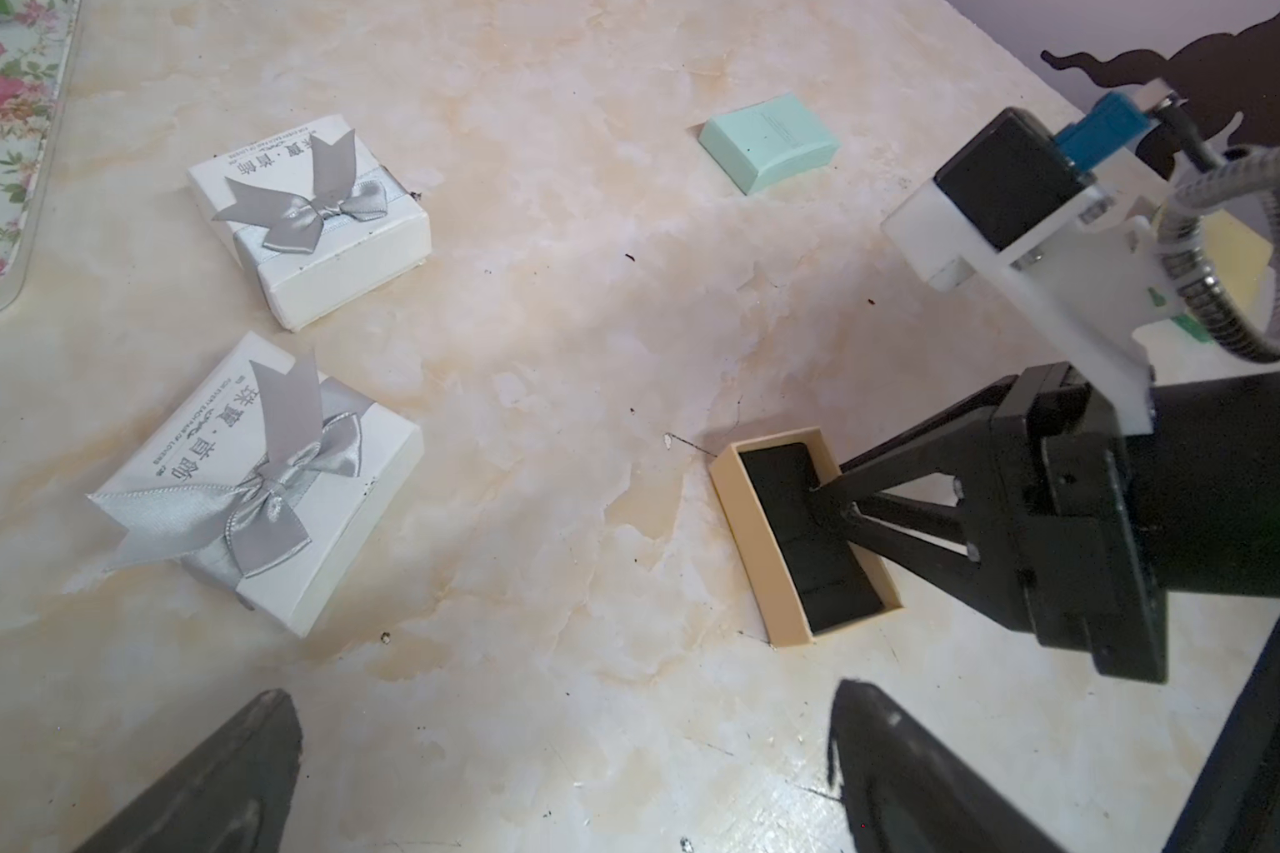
In this shot, the vertical image direction of the mint-green block at column 767, row 141 with respect to the tan box at column 789, row 630 is up.
Against the mint-green block at column 767, row 141, in depth from the camera, the tan box at column 789, row 630 is closer.
